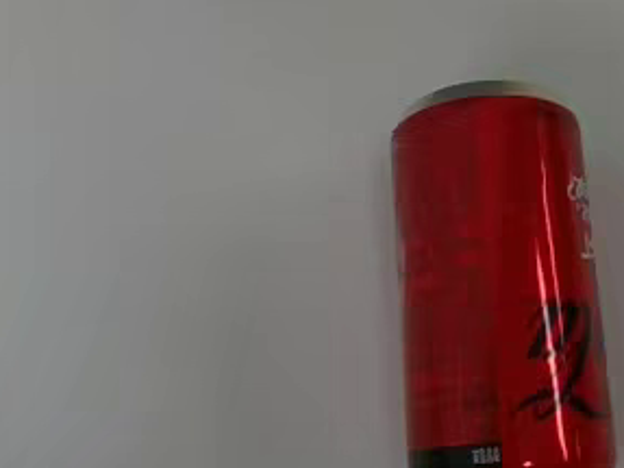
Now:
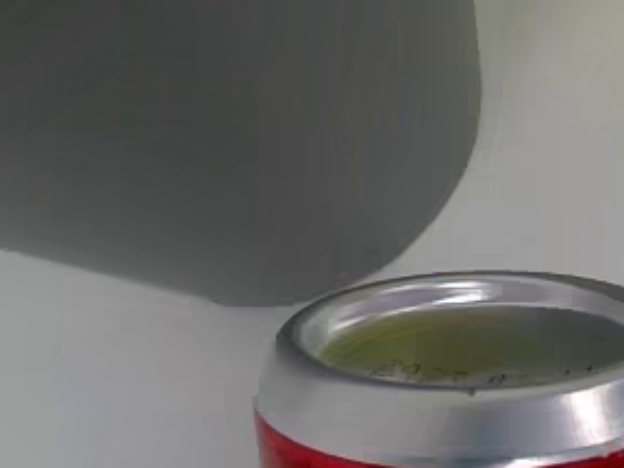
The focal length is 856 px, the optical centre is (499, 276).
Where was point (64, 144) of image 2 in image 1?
out of view
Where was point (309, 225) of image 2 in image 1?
out of view
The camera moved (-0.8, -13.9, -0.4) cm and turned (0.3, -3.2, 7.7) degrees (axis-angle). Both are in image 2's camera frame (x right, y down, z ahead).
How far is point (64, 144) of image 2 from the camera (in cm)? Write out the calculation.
In image 1: out of view, so can't triangulate
Depth ≈ 14.9 cm
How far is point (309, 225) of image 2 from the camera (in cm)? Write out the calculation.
In image 1: out of view, so can't triangulate
Depth ≈ 23.9 cm
